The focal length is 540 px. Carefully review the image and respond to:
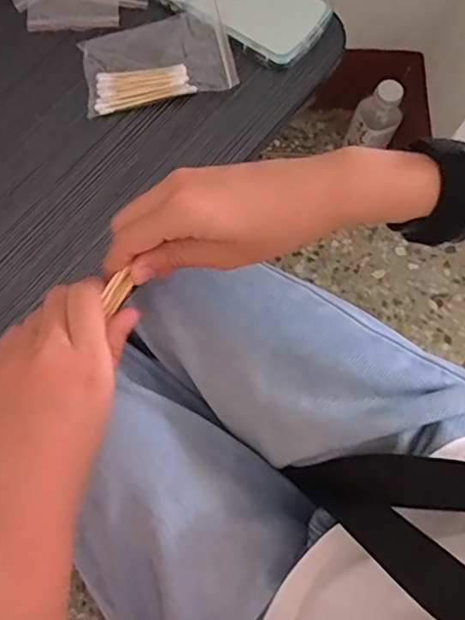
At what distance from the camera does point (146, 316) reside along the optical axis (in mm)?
411

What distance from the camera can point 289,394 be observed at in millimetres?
401

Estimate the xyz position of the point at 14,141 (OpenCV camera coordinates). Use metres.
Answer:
(-0.168, -0.129, 0.392)

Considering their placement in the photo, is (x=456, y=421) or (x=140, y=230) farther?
(x=456, y=421)

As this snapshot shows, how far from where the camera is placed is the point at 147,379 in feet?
1.39

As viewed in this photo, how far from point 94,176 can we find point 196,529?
0.848 ft

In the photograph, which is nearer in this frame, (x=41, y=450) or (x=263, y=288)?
(x=41, y=450)

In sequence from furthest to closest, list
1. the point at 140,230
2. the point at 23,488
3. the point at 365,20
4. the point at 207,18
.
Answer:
the point at 365,20, the point at 207,18, the point at 140,230, the point at 23,488

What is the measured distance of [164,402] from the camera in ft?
1.33

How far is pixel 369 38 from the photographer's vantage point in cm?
77.3

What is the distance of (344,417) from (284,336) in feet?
0.23

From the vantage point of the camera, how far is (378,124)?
81.8 centimetres

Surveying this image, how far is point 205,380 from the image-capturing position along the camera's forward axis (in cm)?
41.6

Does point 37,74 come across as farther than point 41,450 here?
Yes

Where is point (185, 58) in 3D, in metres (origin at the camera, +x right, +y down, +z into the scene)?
(-0.037, -0.199, 0.405)

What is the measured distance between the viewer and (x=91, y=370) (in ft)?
0.85

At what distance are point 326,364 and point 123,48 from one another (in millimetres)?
291

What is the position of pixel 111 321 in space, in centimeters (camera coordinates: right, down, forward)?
(-6.4, 0.6, 28.6)

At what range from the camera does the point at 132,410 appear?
1.280 ft

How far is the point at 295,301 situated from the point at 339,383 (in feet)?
0.22

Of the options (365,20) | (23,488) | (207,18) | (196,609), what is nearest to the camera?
(23,488)

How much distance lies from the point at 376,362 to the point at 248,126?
0.677 feet

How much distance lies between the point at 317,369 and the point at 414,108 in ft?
1.95
